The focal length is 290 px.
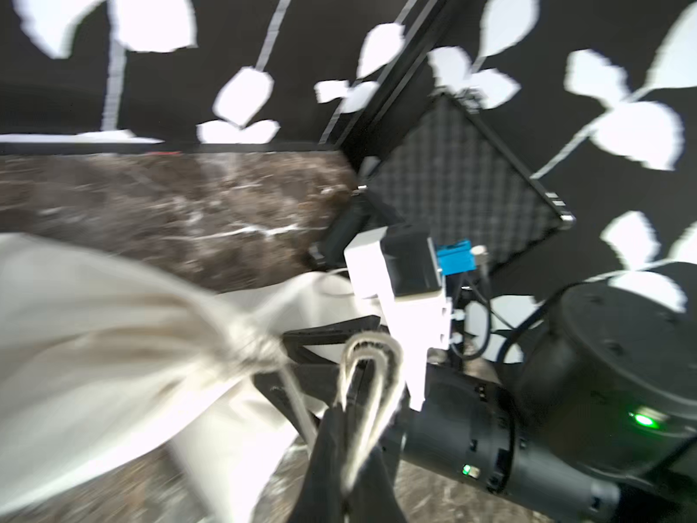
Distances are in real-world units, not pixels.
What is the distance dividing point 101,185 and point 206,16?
21.5cm

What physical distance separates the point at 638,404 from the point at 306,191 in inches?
19.09

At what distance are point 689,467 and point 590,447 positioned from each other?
0.04 metres

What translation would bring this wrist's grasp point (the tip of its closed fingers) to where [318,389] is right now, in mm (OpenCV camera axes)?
(-17, 19, 70)

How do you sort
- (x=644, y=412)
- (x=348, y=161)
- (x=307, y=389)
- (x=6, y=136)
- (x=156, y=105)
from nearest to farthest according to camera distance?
(x=644, y=412)
(x=307, y=389)
(x=6, y=136)
(x=156, y=105)
(x=348, y=161)

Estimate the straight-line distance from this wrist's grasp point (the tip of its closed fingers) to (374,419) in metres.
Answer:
0.01

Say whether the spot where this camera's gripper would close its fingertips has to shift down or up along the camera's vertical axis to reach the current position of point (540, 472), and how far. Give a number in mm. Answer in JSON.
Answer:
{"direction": "down", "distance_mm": 50}

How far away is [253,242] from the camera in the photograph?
40.1 centimetres

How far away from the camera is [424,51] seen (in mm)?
566

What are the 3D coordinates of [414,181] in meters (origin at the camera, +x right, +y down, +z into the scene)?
(0.122, -0.139, 0.537)

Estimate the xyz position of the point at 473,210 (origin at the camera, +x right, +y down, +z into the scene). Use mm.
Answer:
(227, -87, 530)

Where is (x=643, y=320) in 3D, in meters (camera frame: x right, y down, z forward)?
(0.122, 0.023, 0.122)

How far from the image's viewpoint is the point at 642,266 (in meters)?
0.46

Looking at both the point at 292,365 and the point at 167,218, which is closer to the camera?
the point at 292,365

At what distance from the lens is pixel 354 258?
0.15m

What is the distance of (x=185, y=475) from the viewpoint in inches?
9.68

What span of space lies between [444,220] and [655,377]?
47.5cm

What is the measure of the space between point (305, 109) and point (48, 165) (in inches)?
15.00

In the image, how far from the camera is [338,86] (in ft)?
1.80

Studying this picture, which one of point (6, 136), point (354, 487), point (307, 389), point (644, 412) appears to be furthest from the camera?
point (6, 136)

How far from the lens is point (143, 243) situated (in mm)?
317

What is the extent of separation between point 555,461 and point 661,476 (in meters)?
0.04

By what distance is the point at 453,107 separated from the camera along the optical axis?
45.9 centimetres

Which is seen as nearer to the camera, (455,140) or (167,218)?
(167,218)

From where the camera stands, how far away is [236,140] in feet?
1.66

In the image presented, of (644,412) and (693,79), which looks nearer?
(644,412)

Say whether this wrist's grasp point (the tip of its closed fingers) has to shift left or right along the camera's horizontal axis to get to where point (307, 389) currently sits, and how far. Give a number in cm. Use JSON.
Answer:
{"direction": "left", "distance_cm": 2.3}
